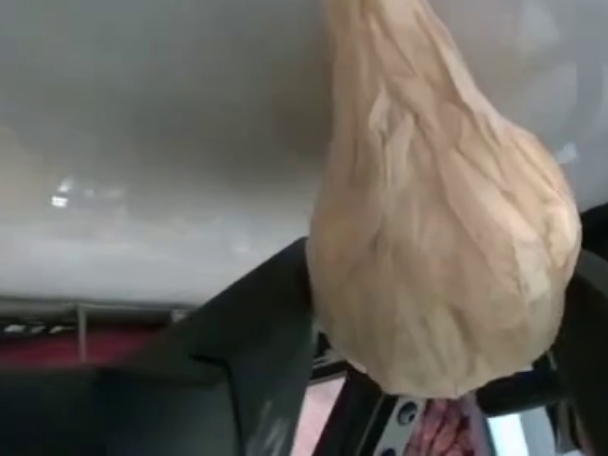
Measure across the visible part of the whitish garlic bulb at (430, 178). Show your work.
Physical size ≈ 4.0 cm
Edges: (325, 171), (570, 189)
Apparent size = sqrt((570 - 325)^2 + (189 - 171)^2) = 246 px
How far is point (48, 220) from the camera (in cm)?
11.6
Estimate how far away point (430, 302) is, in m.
0.076
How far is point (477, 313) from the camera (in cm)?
7.6
